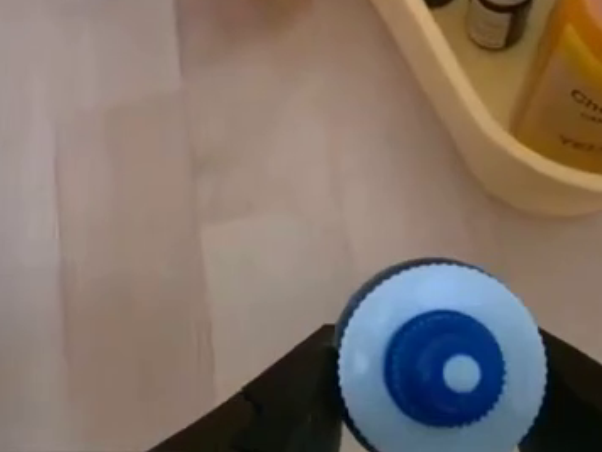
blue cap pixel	(x=438, y=369)
